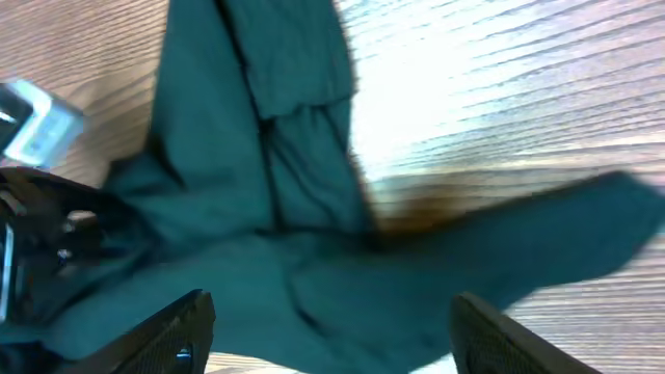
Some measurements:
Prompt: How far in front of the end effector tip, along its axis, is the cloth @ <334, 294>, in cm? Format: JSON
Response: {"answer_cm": 13}

